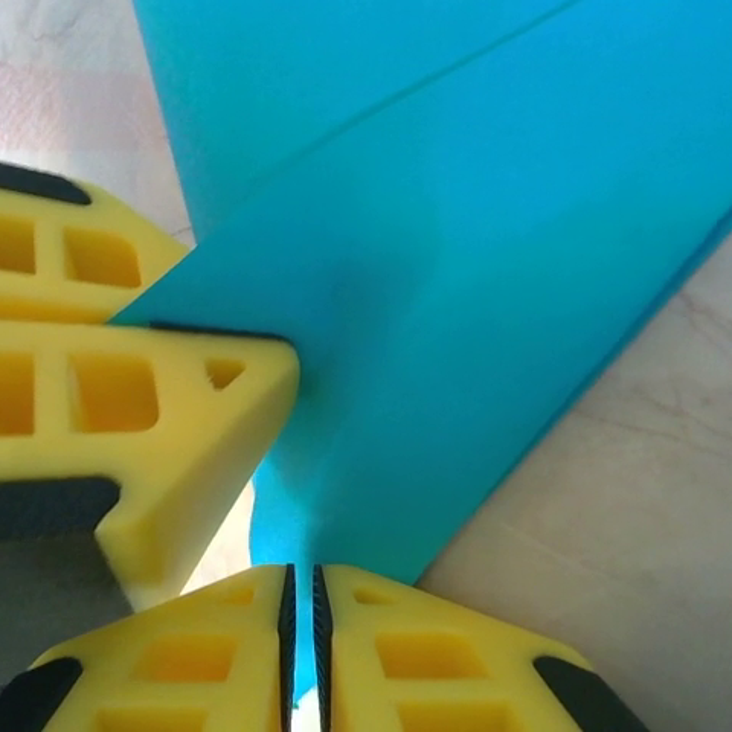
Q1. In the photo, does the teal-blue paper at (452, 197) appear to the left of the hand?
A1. No

